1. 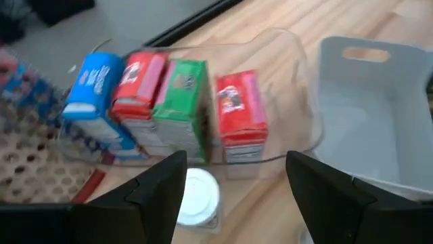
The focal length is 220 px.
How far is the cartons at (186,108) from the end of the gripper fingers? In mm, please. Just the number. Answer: 100
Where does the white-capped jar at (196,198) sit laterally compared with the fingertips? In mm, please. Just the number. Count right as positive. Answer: -28
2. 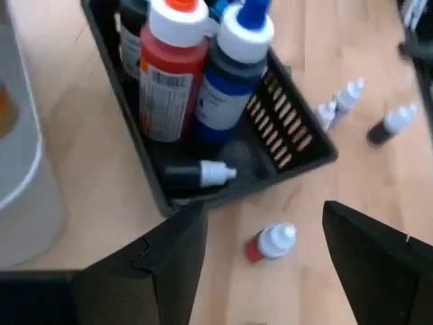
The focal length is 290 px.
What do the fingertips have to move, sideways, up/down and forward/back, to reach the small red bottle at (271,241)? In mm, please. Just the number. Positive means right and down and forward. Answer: 7, 37, 38
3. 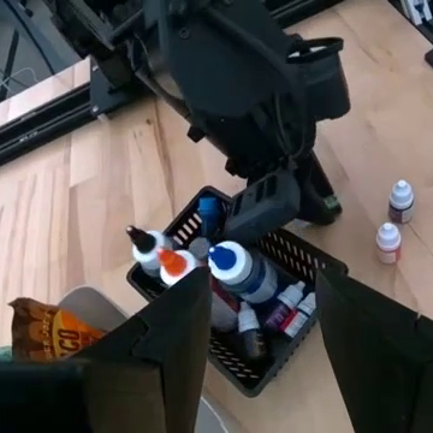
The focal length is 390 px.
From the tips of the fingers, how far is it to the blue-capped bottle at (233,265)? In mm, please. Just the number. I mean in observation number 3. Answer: 143
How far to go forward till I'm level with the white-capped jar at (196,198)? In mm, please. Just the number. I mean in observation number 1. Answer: 48
